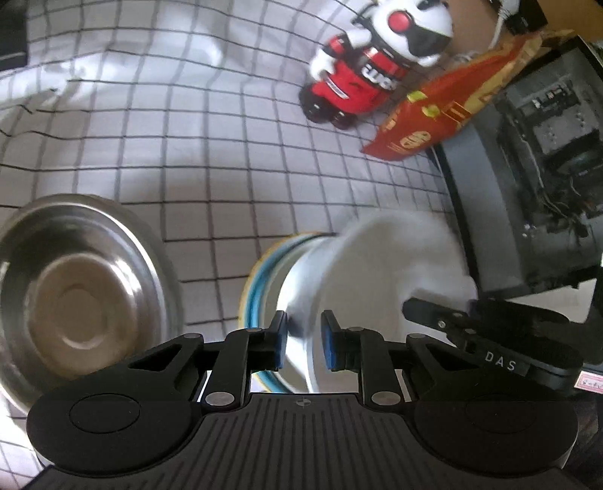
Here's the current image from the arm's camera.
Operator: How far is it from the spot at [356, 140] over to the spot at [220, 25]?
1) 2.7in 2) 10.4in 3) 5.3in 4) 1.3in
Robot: 2
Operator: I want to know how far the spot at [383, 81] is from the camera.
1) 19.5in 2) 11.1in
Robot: 2
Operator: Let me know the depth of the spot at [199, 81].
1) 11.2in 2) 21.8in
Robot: 1
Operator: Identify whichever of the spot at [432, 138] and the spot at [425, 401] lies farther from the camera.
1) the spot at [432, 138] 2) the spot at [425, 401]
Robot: 1
